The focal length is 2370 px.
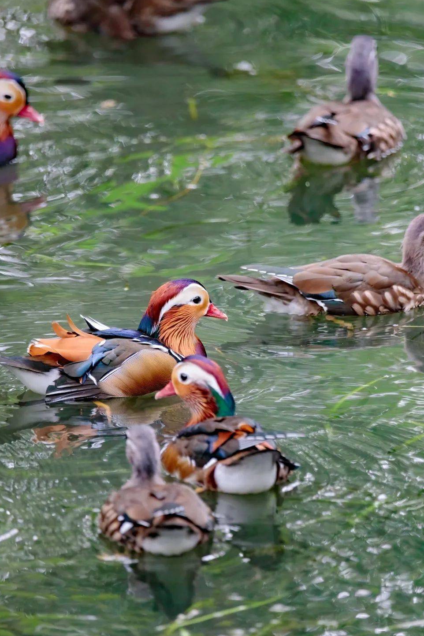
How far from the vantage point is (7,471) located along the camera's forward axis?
11.3 meters

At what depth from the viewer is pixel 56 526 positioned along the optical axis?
1045cm

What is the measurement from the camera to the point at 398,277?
15.4 m

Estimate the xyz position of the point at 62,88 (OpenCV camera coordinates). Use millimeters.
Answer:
(-1461, -2238, 23135)

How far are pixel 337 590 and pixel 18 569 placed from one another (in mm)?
1356

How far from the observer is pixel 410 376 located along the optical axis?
44.0 ft

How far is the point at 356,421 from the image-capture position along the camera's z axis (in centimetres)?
1216

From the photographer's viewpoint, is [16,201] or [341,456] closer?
[341,456]

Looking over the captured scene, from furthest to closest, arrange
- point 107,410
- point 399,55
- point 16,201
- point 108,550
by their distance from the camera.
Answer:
point 399,55
point 16,201
point 107,410
point 108,550

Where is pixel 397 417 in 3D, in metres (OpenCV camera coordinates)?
(0.96, 0.51, 12.31)

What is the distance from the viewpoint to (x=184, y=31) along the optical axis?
1040 inches

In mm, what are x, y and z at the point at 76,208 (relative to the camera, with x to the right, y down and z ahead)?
(-1045, -843, 18279)

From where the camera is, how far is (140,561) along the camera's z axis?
10.0m

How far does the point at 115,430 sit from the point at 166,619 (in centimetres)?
295

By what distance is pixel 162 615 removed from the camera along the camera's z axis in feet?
31.0

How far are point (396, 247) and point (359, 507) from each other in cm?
651

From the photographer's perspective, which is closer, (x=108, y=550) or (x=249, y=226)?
(x=108, y=550)

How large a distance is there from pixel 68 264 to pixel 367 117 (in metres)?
4.52

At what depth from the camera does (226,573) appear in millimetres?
9878

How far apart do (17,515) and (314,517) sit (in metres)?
1.33

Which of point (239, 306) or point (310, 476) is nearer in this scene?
point (310, 476)

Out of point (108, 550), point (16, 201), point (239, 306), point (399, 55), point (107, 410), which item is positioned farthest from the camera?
point (399, 55)

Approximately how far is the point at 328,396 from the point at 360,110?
798 centimetres
